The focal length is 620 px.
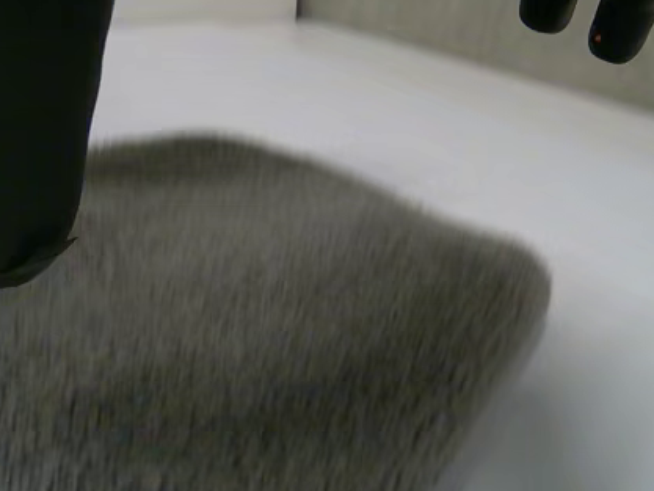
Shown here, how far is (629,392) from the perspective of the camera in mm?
239

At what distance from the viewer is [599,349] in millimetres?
262

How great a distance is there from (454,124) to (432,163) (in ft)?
0.34

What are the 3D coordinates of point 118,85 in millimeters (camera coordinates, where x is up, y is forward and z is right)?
(136, 524, -177)

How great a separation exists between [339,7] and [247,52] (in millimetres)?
262

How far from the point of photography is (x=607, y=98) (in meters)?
0.65

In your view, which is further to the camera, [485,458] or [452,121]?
[452,121]

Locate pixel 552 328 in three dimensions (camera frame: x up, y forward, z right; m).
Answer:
(-0.037, 0.272, 0.100)

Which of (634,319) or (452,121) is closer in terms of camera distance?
(634,319)

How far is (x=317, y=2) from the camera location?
0.90 m

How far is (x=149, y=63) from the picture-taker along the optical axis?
23.60 inches

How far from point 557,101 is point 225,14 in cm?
46.6

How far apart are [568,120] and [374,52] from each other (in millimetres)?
278

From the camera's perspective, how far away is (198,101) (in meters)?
0.50

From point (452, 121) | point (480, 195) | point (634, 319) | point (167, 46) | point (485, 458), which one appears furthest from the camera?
point (167, 46)

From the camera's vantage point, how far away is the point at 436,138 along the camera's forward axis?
477mm

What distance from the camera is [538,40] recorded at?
0.68m

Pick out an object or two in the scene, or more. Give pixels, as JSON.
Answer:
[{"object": "towel", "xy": [174, 363]}]
